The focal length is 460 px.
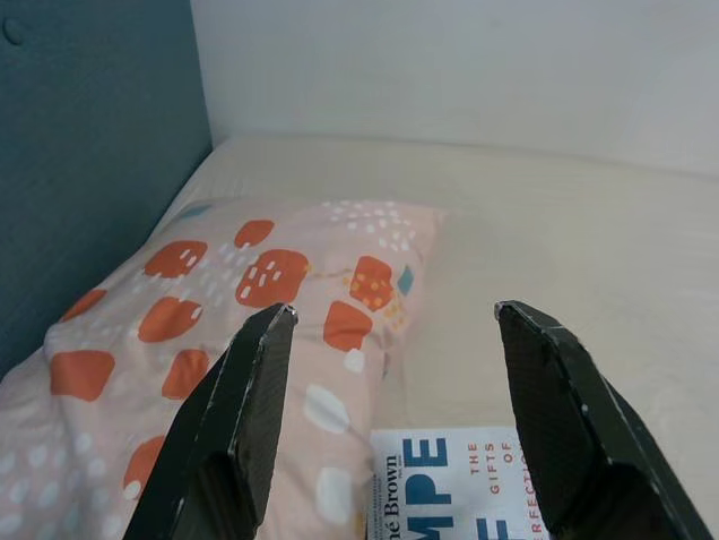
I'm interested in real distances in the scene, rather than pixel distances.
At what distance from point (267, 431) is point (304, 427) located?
0.30 meters

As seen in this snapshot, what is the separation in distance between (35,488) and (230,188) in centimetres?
57.6

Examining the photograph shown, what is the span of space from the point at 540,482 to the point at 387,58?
907 millimetres

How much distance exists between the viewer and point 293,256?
1.669ft

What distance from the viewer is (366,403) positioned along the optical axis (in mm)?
428

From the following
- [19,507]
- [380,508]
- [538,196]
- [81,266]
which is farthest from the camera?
[538,196]

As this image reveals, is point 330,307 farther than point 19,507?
Yes

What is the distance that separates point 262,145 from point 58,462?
28.11 inches

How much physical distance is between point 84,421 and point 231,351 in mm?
347

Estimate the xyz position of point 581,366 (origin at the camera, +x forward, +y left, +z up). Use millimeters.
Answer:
(80, -39, -17)

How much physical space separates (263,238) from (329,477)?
277 mm

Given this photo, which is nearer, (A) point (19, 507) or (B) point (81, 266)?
(A) point (19, 507)

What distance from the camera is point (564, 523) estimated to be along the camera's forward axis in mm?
76

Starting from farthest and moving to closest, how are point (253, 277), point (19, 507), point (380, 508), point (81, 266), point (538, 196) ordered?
point (538, 196) > point (81, 266) > point (253, 277) > point (380, 508) > point (19, 507)

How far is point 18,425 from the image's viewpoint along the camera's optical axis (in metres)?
0.36

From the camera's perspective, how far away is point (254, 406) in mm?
80

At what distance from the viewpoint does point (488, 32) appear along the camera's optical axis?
2.755 feet

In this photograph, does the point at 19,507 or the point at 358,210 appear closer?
the point at 19,507

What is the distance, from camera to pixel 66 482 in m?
0.33

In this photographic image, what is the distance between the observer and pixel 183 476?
0.211 ft

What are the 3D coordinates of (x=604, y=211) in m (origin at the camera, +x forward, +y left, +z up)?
(0.804, -0.431, 0.104)

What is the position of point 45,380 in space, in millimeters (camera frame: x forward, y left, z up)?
(393, 266, -94)

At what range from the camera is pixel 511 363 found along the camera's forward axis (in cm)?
10.5
